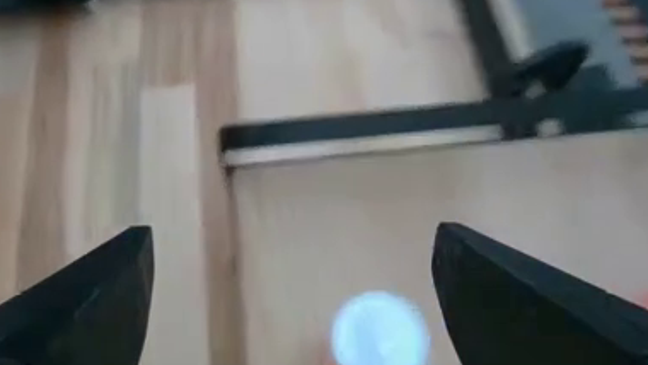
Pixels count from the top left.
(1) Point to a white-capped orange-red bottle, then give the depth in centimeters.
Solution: 377,345, 15.7 cm
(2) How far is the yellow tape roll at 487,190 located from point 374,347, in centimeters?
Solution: not visible
